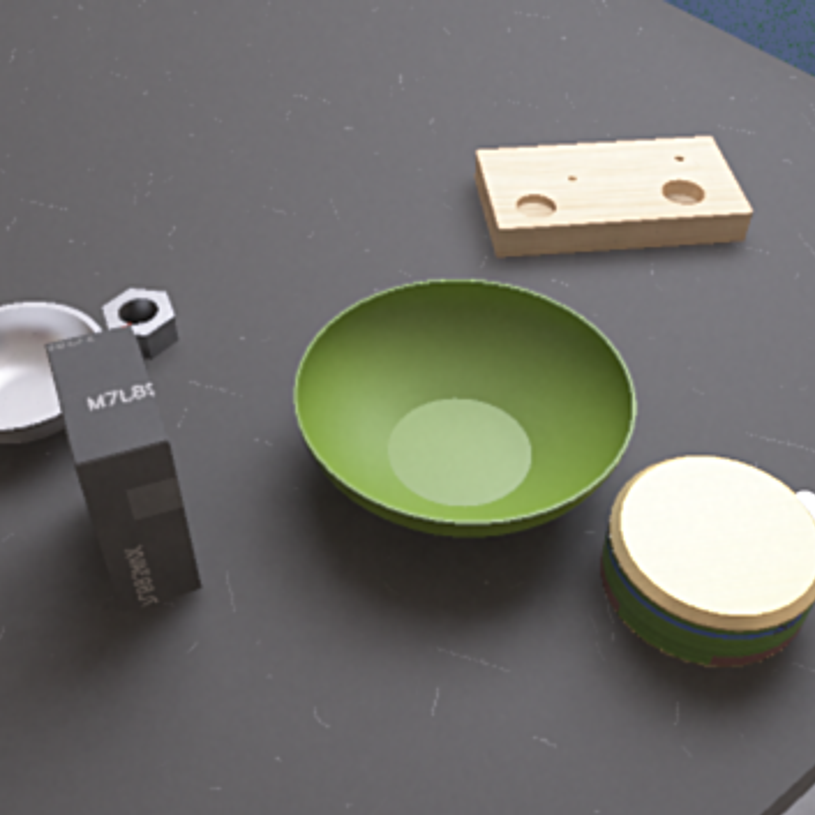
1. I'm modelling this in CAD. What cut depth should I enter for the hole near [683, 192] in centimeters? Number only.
1
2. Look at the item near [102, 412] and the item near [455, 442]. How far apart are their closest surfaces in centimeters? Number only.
6
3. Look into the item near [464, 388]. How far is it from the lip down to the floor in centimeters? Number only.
4
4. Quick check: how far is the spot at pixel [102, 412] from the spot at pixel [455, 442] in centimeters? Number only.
17
